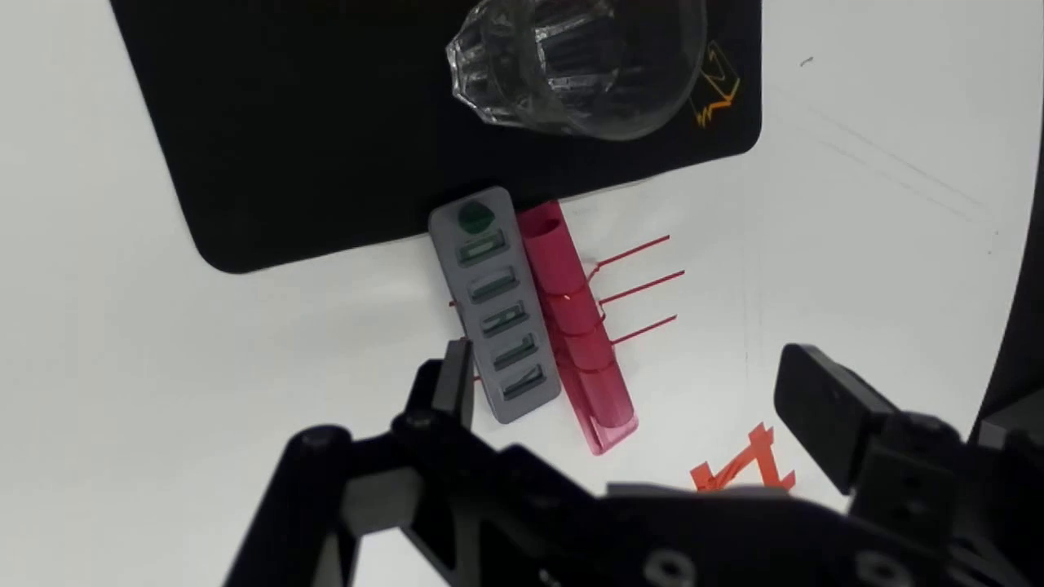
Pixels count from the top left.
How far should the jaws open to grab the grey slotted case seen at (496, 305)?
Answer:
2.0 inches
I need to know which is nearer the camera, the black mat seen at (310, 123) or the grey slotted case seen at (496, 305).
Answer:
The black mat, by the look of it.
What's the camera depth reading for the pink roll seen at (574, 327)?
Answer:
It's about 13.8 inches away.
